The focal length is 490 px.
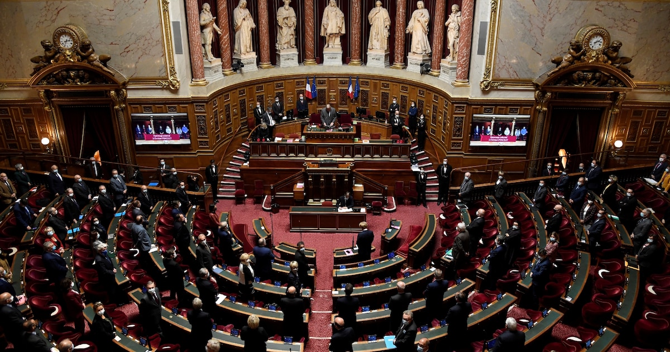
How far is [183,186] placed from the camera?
635 inches

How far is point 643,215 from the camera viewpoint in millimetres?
12320

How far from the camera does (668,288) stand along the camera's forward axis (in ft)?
35.7

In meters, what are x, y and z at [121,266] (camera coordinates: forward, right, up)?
(12.62, -5.50, -2.32)

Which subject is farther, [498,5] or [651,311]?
[498,5]

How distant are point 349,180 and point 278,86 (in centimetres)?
759

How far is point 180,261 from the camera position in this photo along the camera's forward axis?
1363cm

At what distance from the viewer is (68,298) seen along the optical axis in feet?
33.8

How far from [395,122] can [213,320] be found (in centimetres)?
1257

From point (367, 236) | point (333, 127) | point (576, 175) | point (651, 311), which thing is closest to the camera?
point (651, 311)

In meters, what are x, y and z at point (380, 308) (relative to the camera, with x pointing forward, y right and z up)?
(12.08, 1.12, -3.27)

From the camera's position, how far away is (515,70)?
1838 centimetres

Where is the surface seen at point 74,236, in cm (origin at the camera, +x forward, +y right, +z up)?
(1367, -726, -167)

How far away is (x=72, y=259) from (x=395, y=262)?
8.37 metres

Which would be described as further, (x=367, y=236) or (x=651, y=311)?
(x=367, y=236)

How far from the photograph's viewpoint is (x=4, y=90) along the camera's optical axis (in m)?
19.1

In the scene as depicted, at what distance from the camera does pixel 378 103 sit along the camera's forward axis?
24328 millimetres

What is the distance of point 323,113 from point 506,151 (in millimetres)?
7764

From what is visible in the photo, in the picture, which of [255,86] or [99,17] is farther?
[255,86]

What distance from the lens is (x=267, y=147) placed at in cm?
1998

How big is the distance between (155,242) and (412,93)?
13.6 m

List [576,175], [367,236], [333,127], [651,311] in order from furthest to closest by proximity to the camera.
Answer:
1. [333,127]
2. [576,175]
3. [367,236]
4. [651,311]

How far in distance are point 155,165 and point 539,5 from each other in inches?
626
